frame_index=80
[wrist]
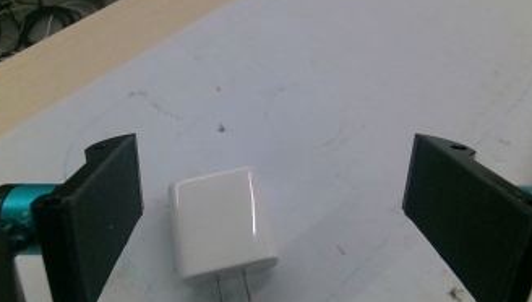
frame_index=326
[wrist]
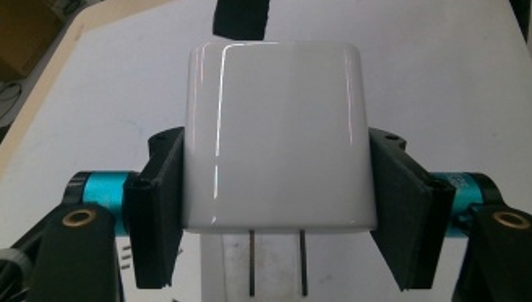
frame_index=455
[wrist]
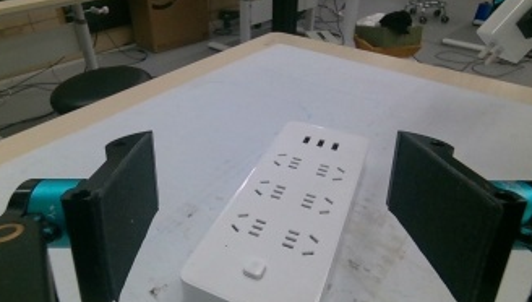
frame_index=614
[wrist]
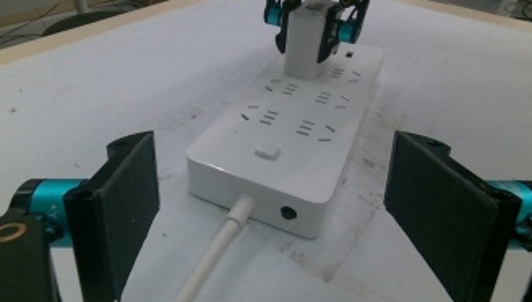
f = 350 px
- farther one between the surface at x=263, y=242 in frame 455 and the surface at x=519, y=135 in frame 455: surface at x=519, y=135 in frame 455
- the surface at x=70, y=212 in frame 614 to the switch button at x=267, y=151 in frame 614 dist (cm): 14.1
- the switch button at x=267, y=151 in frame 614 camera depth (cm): 20.4
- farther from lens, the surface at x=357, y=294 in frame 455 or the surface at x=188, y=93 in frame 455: surface at x=188, y=93 in frame 455
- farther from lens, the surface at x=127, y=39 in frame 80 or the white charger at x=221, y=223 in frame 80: surface at x=127, y=39 in frame 80
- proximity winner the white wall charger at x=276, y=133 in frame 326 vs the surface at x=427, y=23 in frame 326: white wall charger at x=276, y=133 in frame 326
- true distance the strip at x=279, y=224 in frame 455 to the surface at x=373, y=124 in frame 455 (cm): 23.4
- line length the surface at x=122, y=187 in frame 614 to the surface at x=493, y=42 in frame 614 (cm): 49.8
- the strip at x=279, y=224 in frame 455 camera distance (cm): 25.6
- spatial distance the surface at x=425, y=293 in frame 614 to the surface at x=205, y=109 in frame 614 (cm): 20.2
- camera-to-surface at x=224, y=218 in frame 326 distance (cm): 9.0
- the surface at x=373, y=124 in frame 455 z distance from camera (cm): 43.7
